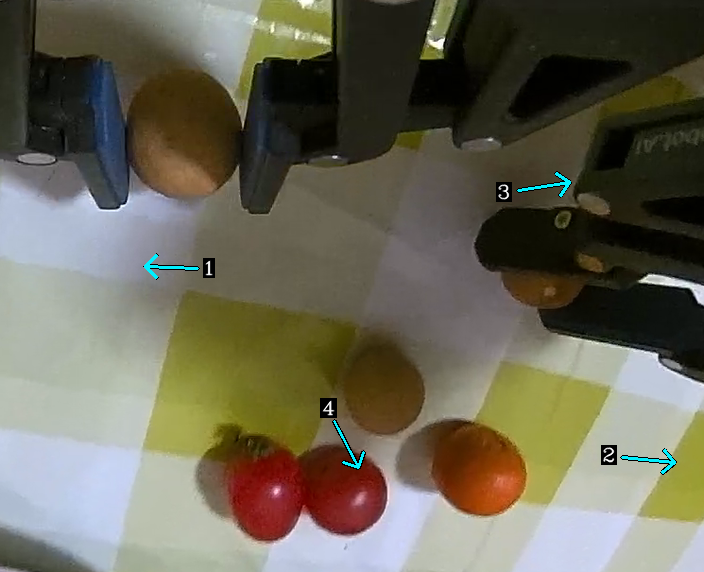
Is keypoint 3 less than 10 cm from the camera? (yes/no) no
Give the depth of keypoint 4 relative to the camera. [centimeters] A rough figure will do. 22 cm
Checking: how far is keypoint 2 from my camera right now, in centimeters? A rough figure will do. 29 cm
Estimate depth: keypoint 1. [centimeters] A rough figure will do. 19 cm
